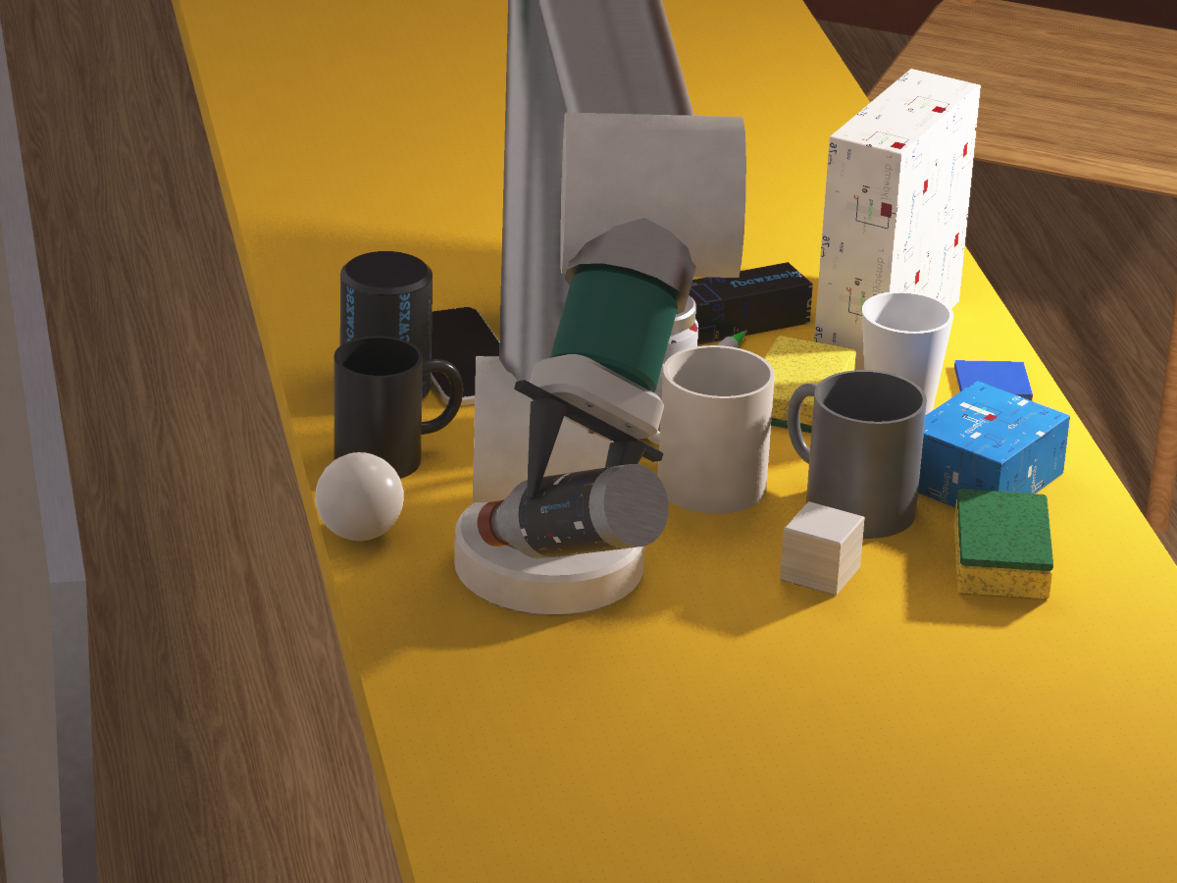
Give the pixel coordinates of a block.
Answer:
(822, 547)

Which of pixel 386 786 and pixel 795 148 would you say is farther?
pixel 795 148

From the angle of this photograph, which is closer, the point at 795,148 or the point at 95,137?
the point at 795,148

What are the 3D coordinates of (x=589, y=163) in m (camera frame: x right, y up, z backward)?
(0.001, 0.180, -2.297)

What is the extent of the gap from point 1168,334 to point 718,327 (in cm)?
175.4

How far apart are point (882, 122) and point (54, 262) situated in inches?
79.32

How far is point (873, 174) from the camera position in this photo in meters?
2.863

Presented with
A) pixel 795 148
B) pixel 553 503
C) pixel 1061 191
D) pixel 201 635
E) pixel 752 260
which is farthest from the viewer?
pixel 1061 191

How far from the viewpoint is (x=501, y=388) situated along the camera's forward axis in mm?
2556

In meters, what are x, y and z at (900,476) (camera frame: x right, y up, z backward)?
(0.238, -0.027, -2.696)

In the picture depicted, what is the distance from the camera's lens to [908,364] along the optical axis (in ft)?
9.236

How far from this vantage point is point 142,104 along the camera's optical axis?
5126 mm

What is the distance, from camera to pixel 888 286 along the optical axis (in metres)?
2.902

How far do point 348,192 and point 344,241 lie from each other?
0.101 metres

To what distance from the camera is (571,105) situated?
2.377 m

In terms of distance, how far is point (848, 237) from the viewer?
2900 millimetres

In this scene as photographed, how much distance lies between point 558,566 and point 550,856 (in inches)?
12.29

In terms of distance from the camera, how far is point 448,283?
3.066m
